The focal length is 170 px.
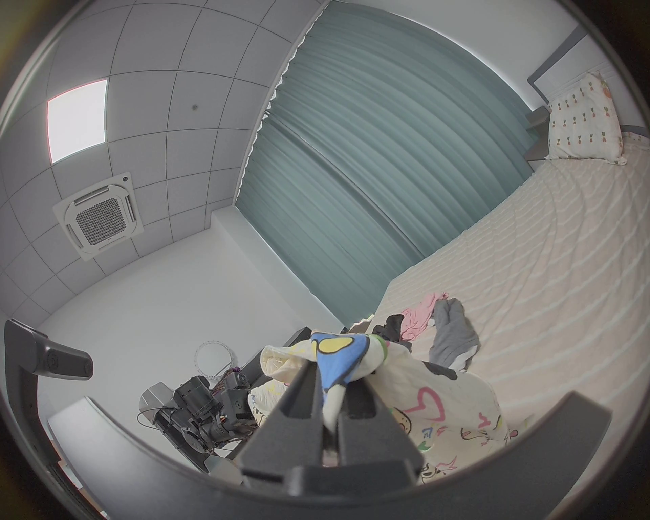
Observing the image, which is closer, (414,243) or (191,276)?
(414,243)

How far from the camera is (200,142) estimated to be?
1.502m

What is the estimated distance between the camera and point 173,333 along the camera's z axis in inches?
67.61

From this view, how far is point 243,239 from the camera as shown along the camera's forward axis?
2.618 metres

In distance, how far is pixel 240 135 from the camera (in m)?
1.840

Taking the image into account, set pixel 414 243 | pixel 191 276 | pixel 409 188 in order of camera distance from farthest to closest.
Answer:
pixel 191 276 → pixel 414 243 → pixel 409 188

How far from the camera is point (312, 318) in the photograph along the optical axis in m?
2.520

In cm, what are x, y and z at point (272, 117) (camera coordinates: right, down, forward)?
(-64.8, -177.3, 175.7)

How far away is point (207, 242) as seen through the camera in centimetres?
262.7

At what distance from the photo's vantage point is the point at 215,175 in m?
2.073

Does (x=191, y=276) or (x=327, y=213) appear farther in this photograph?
(x=191, y=276)

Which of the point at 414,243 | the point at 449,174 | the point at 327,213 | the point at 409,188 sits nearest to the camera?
the point at 449,174

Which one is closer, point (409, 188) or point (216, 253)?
point (409, 188)

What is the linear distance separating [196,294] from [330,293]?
1961 millimetres

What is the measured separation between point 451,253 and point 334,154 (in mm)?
1416

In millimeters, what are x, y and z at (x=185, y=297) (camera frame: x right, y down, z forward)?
(-1970, 521, 2039)

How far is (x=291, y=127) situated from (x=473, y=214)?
2.084 metres

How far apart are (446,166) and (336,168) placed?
1044 mm

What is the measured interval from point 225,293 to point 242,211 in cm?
141.1

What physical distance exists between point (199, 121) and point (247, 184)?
4.074 feet

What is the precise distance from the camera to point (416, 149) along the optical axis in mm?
1240

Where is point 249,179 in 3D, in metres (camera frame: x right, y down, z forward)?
(-1.157, -1.237, 2.420)

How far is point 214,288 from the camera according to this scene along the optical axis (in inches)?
92.01
